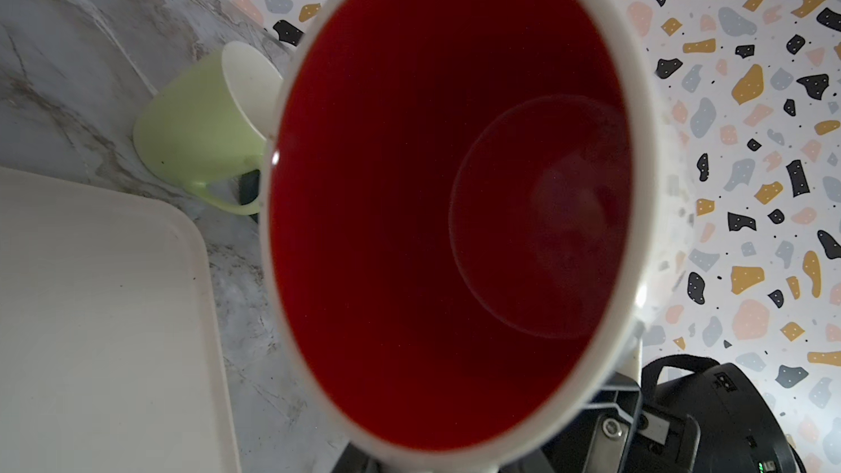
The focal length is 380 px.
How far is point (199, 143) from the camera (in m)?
0.272
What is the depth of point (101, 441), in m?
0.210
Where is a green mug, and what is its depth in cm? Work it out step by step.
Location: (202, 129)
Edges: (191, 193), (219, 50)
Size in pixels = √((219 − 191)² + (193 − 50)²) = 146 px
True size ≈ 11.2 cm
Depth = focal length × true size / size in pixels = 380 × 11.2 / 146 = 29.2 cm
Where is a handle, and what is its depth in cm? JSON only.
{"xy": [199, 188], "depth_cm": 31.0}
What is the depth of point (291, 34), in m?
0.593
